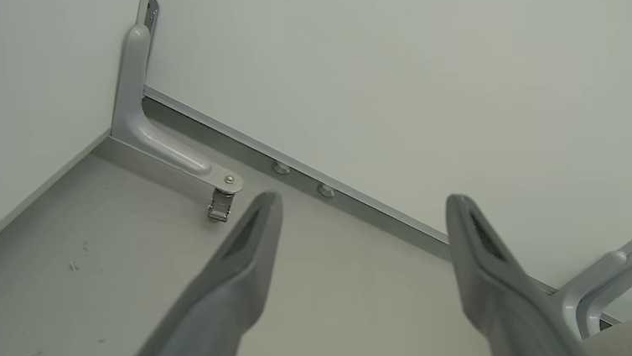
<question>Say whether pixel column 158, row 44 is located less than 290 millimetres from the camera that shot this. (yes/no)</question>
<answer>no</answer>
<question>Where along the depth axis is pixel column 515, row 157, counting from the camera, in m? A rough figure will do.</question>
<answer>Roughly 0.64 metres.</answer>
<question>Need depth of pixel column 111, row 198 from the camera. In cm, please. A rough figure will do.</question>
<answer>Its depth is about 57 centimetres.</answer>
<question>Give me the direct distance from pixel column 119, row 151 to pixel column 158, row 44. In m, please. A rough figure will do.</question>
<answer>~0.17 metres</answer>
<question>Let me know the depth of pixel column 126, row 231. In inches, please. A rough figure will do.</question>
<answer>It's roughly 22 inches from the lens.</answer>
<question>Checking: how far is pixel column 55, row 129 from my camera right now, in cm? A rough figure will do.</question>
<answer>Looks like 43 centimetres.</answer>
